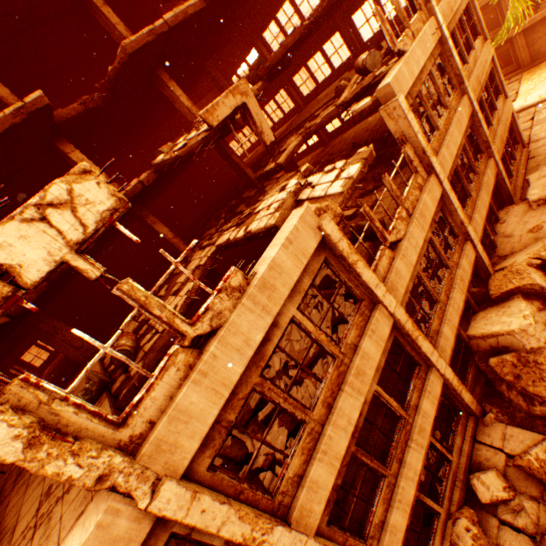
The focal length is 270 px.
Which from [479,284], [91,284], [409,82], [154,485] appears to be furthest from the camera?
[91,284]

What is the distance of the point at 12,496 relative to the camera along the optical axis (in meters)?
6.05

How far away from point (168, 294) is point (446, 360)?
9.18m

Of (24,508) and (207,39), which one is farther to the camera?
(207,39)

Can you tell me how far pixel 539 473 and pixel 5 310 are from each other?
11843 mm

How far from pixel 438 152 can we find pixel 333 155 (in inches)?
216

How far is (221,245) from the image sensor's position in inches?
362

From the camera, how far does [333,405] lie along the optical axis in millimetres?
5535

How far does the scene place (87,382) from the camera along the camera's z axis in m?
6.38

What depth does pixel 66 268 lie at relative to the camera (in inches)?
339

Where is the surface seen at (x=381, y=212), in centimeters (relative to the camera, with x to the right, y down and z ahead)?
(368, -206, 923)

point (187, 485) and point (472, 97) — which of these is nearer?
point (187, 485)

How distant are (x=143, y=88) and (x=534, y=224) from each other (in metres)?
16.7

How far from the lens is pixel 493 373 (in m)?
8.87

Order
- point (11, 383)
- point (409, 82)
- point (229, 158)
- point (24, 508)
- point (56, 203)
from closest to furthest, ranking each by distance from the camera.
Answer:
point (11, 383), point (56, 203), point (24, 508), point (409, 82), point (229, 158)

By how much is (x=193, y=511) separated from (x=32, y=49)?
1495 centimetres

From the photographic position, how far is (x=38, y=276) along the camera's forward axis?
10.2ft

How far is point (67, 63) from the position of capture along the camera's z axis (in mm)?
11789

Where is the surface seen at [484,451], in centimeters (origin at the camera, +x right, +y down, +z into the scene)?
(644, 545, 832)

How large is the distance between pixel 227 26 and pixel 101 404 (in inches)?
670

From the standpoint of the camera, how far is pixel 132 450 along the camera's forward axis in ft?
11.4

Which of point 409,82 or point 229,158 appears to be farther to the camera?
point 229,158

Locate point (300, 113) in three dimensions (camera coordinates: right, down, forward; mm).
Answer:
(1944, -11215, 19141)
